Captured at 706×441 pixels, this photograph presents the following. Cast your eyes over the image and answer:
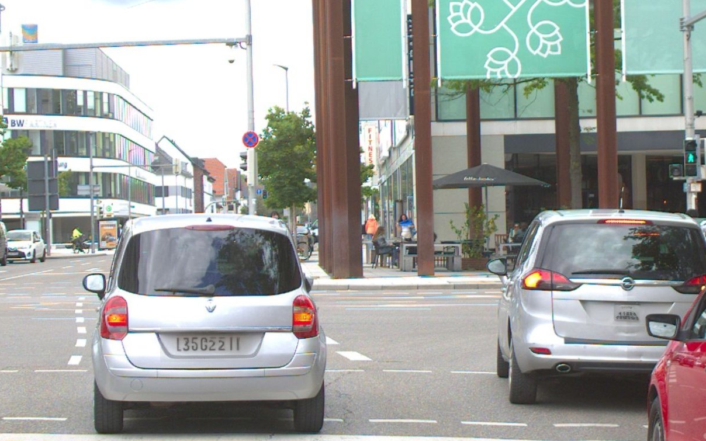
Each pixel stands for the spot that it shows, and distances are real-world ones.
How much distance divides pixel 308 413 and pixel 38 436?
6.33ft

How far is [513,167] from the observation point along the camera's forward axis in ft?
212

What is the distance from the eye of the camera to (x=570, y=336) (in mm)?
16292

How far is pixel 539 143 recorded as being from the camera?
6476cm

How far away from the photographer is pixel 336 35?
190 ft

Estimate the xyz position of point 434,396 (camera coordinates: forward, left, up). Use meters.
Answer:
(17.84, -0.72, -1.56)

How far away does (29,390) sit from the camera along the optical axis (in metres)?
18.2

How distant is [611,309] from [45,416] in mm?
4631

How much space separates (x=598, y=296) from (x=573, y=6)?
3219 centimetres

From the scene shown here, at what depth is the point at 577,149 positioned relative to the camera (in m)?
62.8

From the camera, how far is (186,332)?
530 inches

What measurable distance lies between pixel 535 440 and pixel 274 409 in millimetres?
2114

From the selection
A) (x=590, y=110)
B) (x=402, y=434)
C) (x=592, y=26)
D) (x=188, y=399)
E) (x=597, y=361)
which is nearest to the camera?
(x=188, y=399)

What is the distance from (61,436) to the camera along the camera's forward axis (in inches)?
564

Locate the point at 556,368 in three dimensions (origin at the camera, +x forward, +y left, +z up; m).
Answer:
(16.36, -1.66, -1.20)

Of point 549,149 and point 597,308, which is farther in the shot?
point 549,149

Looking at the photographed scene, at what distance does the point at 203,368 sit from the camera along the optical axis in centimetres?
1338

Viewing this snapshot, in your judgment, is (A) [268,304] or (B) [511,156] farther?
(B) [511,156]

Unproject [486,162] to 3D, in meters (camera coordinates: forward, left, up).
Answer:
(64.70, -4.31, 1.85)

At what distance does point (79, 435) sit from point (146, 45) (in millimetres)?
34154

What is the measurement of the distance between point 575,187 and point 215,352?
50.1 meters

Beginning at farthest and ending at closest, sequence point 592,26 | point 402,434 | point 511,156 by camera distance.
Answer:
point 511,156
point 592,26
point 402,434

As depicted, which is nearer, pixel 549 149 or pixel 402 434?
pixel 402 434
